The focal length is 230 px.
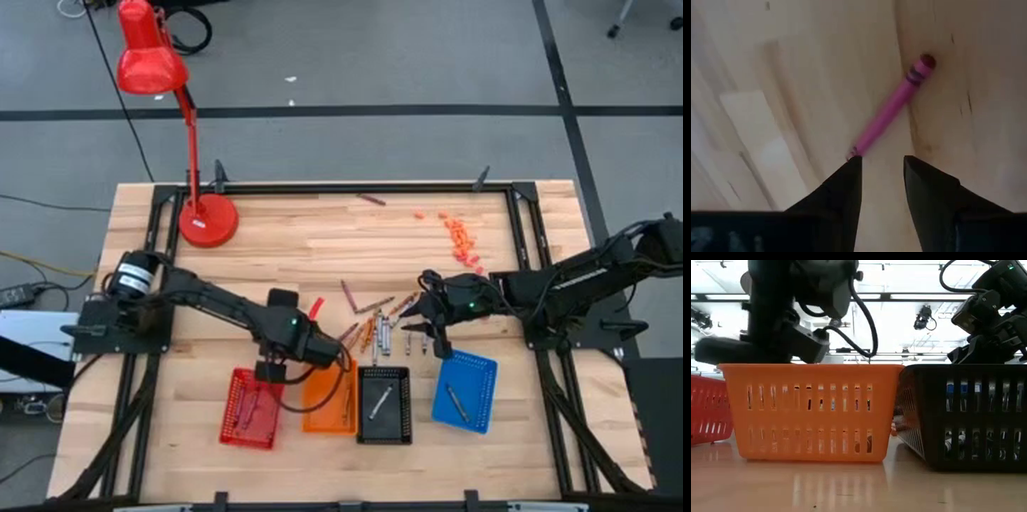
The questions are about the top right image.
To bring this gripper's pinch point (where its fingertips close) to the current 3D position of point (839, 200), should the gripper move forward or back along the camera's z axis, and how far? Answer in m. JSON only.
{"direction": "back", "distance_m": 0.046}

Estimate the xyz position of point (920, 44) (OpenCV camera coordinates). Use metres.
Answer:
(0.029, -0.039, 0.106)

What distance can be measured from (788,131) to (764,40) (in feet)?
0.20

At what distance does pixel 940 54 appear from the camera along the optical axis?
0.11 m

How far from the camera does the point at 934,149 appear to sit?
0.13m

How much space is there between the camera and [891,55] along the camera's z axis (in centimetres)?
11.3

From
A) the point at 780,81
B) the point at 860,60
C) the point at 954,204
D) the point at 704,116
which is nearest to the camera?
the point at 954,204

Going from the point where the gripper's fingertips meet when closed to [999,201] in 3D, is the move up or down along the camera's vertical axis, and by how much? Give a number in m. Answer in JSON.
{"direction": "down", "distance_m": 0.027}

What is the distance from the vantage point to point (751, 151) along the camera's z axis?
0.608 ft

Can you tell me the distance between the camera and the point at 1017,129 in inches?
4.40

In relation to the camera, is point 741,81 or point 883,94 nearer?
point 883,94

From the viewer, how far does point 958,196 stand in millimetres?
65

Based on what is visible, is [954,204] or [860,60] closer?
[954,204]

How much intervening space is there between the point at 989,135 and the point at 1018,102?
0.072ft

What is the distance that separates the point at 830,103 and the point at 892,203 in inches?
3.41

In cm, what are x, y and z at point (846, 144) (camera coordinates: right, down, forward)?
(-0.8, 1.2, 15.1)

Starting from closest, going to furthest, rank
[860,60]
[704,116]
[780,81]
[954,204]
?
1. [954,204]
2. [860,60]
3. [780,81]
4. [704,116]

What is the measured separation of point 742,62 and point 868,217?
5.73 inches

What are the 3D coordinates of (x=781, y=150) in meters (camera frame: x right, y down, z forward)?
(-0.059, 0.019, 0.174)

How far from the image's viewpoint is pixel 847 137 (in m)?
0.15

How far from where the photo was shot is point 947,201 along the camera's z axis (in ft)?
0.21

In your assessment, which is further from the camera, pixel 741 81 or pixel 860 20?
pixel 741 81

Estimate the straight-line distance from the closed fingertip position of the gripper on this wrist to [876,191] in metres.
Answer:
0.06

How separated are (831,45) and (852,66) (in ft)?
0.05

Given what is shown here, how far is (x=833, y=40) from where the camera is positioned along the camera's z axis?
11.9 centimetres

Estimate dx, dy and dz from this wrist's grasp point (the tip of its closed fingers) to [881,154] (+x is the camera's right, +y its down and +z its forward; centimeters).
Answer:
(0.1, -0.1, 3.8)
